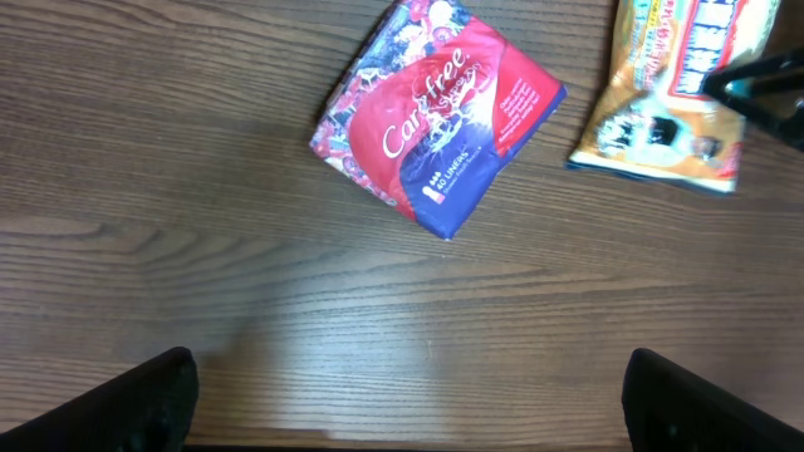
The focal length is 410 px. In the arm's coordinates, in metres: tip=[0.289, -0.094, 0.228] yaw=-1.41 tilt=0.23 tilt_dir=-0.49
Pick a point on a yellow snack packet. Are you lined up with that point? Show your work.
Yellow snack packet: pixel (662, 133)
Spot straight below the gripper: (359, 188)
Gap right in the picture ≈ 0.231 m
Gap up in the picture ≈ 0.047 m
Picture right, in the arm's axes = (cos(yaw), sin(yaw)) = (cos(-1.41), sin(-1.41)) = (0.160, -0.987)
Picture up, in the arm's axes = (-sin(yaw), cos(yaw)) = (0.987, 0.160)
Move = gap right * picture right + gap up * picture up = 0.231 * (0.160, -0.987) + 0.047 * (0.987, 0.160) = (0.083, -0.220) m
Goal = tip + move = (0.289, -0.094) + (0.083, -0.220) = (0.372, -0.314) m
Distance to move = sqrt(0.083^2 + (-0.220)^2) = 0.235 m
Lined up (within 0.02 m)? 0.235 >= 0.02, so no
